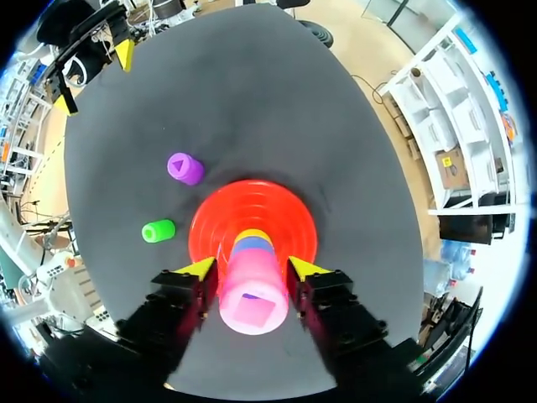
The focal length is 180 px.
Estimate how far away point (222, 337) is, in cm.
21.9
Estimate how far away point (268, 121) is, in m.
0.24
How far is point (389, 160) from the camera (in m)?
0.24
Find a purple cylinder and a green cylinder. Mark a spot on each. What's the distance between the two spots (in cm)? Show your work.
Purple cylinder: at (187, 170), depth ≈ 18.9 cm
Green cylinder: at (157, 231), depth ≈ 18.7 cm
Difference across the image ≈ 8.4 cm
Depth difference = 18.9 − 18.7 = 0.2 cm
Distance = √(difference across the image² + depth difference²) = √(8.4² + 0.2²) = 8.4 cm
